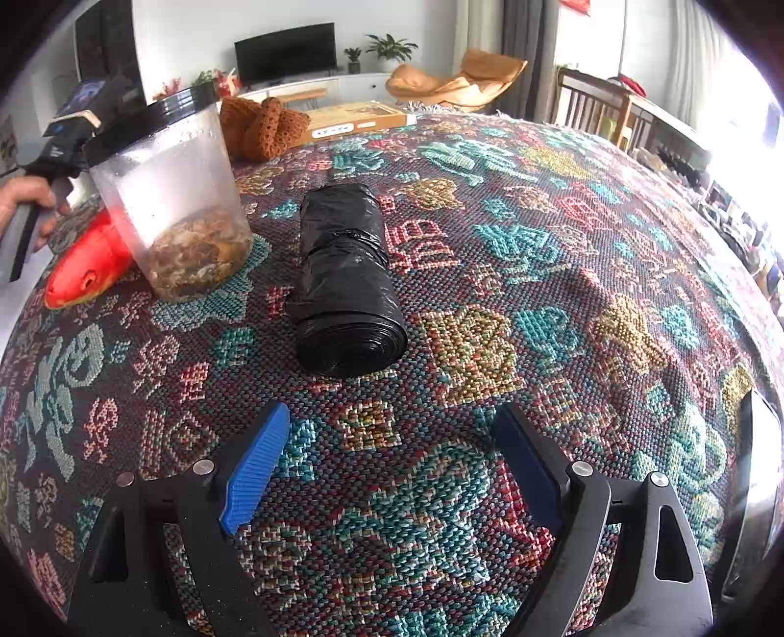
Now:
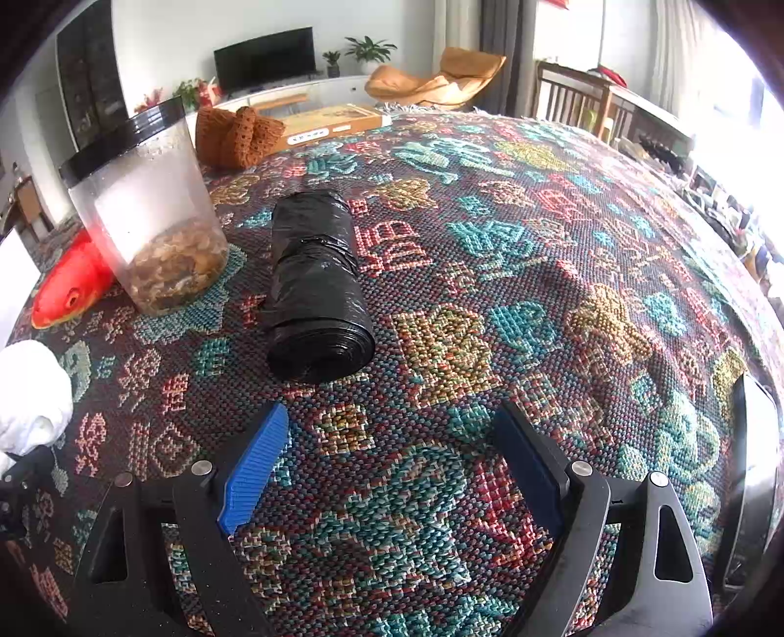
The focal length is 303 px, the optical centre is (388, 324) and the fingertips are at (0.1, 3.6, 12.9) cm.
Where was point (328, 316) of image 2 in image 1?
[361, 310]
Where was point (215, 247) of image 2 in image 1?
[238, 236]
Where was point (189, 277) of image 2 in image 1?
[211, 264]
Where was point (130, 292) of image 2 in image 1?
[149, 277]
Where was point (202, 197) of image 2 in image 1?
[228, 185]
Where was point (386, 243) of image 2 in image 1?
[414, 241]
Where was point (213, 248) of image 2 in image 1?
[236, 237]
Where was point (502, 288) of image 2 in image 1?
[527, 292]
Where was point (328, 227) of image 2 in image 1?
[360, 221]
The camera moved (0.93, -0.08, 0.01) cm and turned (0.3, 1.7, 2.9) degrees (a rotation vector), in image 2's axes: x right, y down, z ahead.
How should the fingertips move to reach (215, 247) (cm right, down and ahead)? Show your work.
In image 1: (238, 236)
Lens distortion: too large to triangulate
Depth ≈ 17.1 cm
Right of the camera ≈ -11.3 cm
Down from the camera ≈ -5.1 cm
From the fingertips = (right, down, depth) − fingertips = (-11.3, -5.1, 17.1) − (0.1, 3.6, 12.9) = (-11.4, -8.7, 4.2) cm
Would closing now pinch that exact spot? no
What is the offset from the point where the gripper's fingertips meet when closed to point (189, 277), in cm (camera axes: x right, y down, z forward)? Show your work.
In image 1: (211, 264)
Lens distortion: too large to triangulate
Depth ≈ 15.8 cm
Right of the camera ≈ -12.4 cm
Down from the camera ≈ -3.0 cm
From the fingertips = (right, down, depth) − fingertips = (-12.4, -3.0, 15.8) − (0.1, 3.6, 12.9) = (-12.5, -6.6, 2.9) cm
Would closing now pinch that exact spot? no
